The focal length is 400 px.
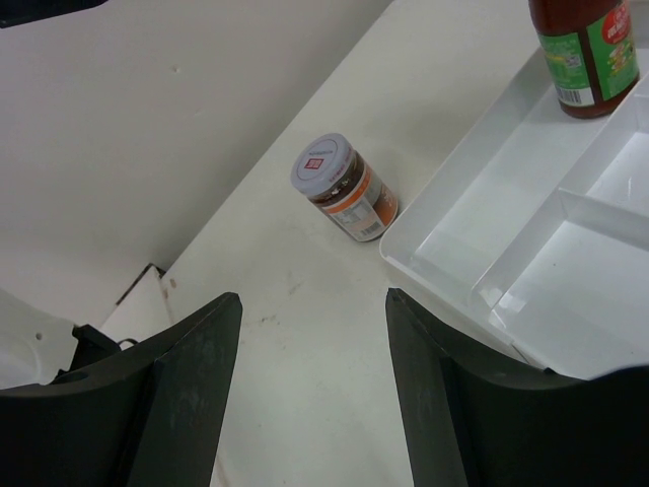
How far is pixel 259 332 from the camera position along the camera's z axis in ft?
1.403

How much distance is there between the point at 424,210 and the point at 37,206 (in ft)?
1.819

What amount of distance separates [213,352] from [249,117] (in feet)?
2.045

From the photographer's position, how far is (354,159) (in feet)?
1.103

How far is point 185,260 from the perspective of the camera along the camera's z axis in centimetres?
62.9

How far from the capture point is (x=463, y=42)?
47.1 cm

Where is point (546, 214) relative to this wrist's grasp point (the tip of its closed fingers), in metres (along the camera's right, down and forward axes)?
(0.151, -0.041, 0.115)

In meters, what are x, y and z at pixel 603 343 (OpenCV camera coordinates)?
(0.161, 0.056, 0.229)

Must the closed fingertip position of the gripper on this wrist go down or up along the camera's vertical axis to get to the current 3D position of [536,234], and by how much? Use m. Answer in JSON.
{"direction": "up", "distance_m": 0.027}

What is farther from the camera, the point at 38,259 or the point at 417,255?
the point at 38,259

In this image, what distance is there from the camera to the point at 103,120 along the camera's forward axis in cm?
57.0

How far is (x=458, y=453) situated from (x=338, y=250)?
0.348 m

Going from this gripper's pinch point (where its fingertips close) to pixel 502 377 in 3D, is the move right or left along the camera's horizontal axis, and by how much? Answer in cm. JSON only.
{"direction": "right", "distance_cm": 3.5}

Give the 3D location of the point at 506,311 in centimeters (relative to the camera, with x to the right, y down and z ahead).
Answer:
(12.4, 4.5, 27.3)

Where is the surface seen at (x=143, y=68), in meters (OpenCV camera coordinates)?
(-0.263, -0.257, 0.569)

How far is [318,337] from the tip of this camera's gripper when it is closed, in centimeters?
23.1

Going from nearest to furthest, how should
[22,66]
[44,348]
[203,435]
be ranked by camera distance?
1. [203,435]
2. [44,348]
3. [22,66]

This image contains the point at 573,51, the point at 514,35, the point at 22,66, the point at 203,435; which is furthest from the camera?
the point at 22,66

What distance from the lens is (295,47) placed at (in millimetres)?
666

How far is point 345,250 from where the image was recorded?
41.0cm

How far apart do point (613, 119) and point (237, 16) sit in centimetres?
54.2

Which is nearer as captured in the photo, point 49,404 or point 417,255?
point 49,404

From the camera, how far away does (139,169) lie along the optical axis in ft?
2.038

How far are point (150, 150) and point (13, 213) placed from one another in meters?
0.207

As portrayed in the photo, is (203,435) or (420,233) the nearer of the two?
(203,435)

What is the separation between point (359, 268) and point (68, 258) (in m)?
0.496

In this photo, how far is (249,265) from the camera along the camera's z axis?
19.89 inches
